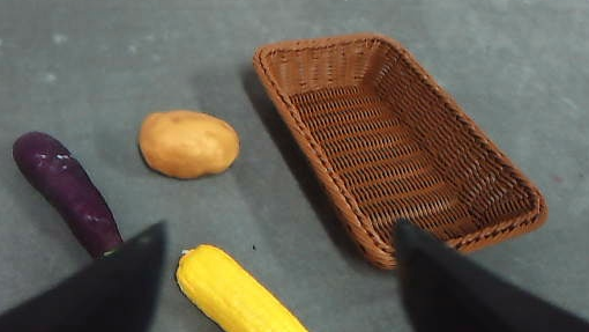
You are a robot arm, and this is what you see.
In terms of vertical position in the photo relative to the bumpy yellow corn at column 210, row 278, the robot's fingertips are further up.
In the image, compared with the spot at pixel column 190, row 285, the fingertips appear higher.
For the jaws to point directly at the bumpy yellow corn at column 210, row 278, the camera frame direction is down.
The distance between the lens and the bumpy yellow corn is 38.7cm.
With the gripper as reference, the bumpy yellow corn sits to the left.
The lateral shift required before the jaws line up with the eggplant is 19.4cm left.
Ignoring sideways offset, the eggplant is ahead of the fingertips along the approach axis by 28.4cm.
